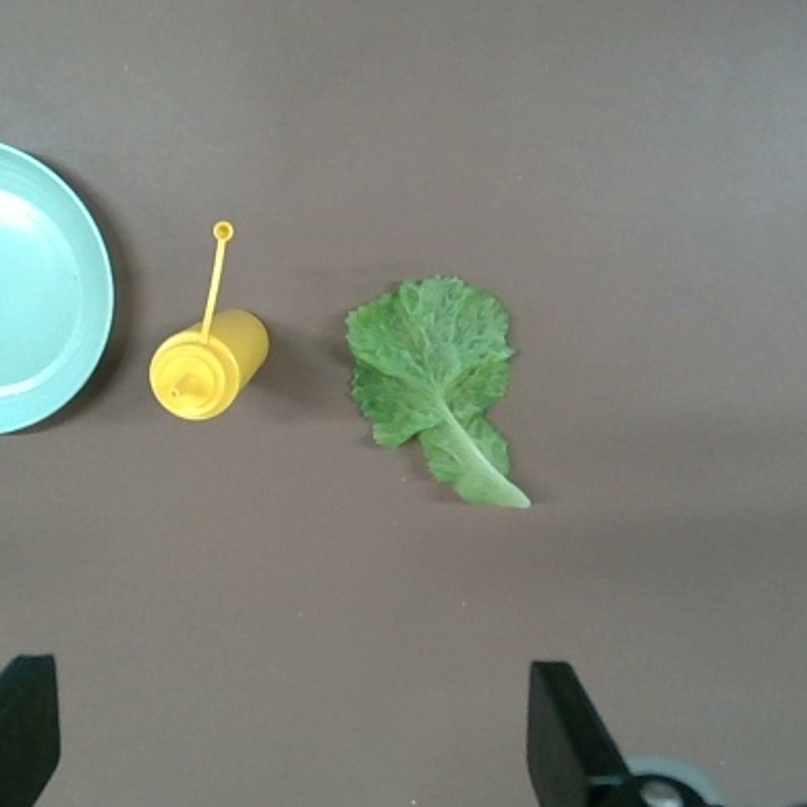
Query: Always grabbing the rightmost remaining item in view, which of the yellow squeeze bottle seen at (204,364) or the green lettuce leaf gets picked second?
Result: The yellow squeeze bottle.
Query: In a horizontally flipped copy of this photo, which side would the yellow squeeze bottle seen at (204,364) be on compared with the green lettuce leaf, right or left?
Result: Right.
